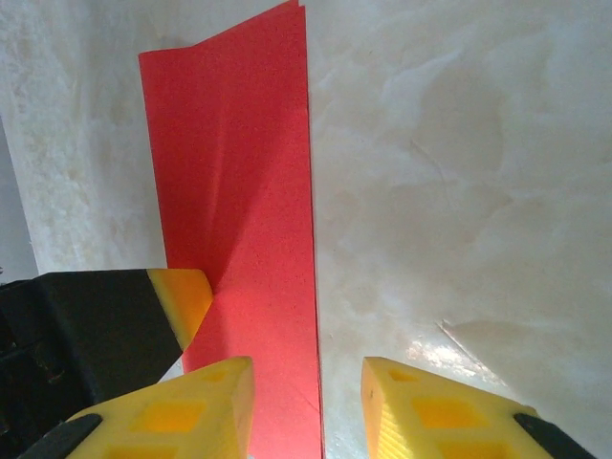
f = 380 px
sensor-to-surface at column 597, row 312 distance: 7.6 centimetres
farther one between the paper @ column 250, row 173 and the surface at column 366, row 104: the paper @ column 250, row 173
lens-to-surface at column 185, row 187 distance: 18.4 centimetres
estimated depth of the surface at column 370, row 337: 12.0 centimetres
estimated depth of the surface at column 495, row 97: 8.1 centimetres
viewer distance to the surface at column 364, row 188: 11.0 centimetres
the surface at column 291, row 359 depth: 15.2 centimetres
